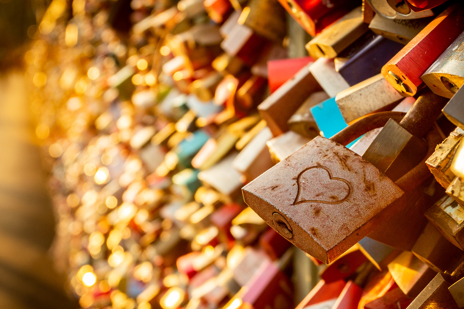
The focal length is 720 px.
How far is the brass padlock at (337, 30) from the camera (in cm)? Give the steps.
Endpoints: (309, 55), (361, 12)
Actual span ~ 3.1 cm
Apparent span = sqrt((361 - 309)**2 + (55 - 12)**2) = 67 px
Distance = focal length * actual span / apparent span = 720 * 3.1 / 67 = 33.3 cm
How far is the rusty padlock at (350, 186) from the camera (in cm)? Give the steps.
Endpoints: (271, 226), (445, 102)
Actual span ~ 7.7 cm
Apparent span = sqrt((445 - 271)**2 + (226 - 102)**2) = 214 px
Distance = focal length * actual span / apparent span = 720 * 7.7 / 214 = 25.9 cm
